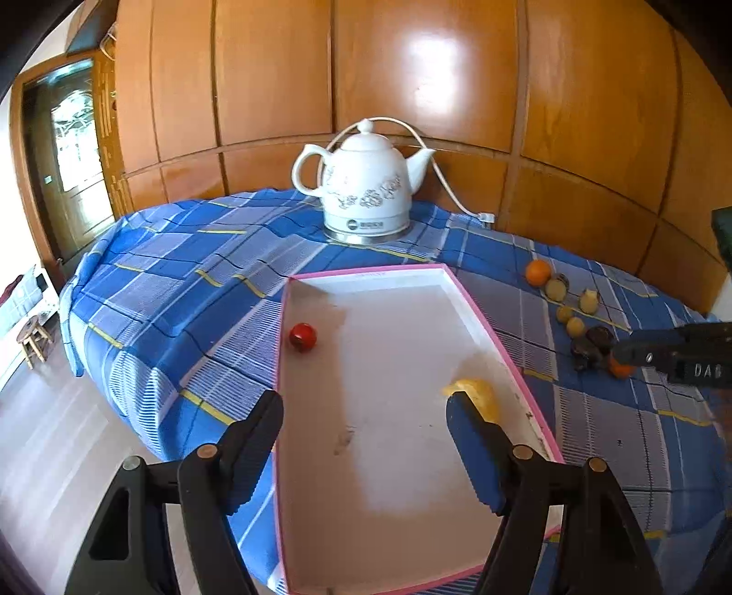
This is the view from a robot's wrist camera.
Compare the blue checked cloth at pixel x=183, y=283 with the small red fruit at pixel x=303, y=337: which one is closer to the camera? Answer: small red fruit
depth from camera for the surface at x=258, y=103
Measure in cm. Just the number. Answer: 52.0
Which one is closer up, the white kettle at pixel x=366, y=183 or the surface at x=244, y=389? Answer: surface at x=244, y=389
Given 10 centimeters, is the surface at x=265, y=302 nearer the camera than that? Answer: no
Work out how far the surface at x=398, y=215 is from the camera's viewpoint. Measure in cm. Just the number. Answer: 42.4
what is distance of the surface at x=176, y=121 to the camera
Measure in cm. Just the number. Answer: 60.0
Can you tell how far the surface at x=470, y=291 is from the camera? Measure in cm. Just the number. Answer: 33.7
